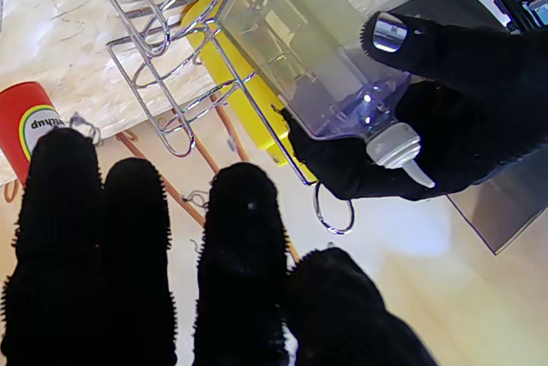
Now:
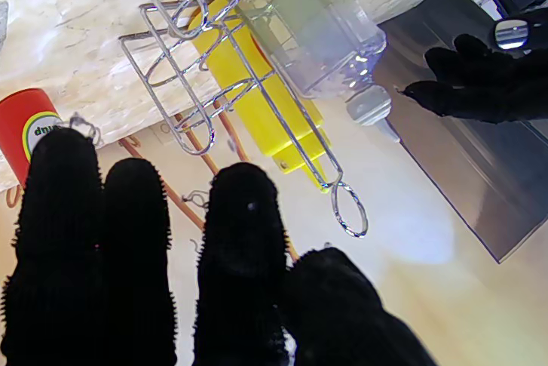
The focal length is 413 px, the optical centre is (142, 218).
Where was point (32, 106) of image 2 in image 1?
[29, 100]
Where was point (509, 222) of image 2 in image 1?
[505, 213]
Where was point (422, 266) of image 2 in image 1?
[419, 258]
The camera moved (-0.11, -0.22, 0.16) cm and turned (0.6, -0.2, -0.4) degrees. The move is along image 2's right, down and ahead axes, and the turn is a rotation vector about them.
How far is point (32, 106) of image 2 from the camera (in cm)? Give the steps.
Same point in image 1: (29, 100)
Lens distortion: small
Corrected for the turn = (29, 100) rotated by (-0.6, 0.2, 0.4) degrees = (32, 104)
Disparity in y = 104 - 106 = -2 px, too small to triangulate
Depth by eye: about 26.6 cm
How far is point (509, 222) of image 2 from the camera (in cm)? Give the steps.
Same point in image 1: (505, 213)
Lens distortion: too large to triangulate
Depth by eye: about 68.1 cm
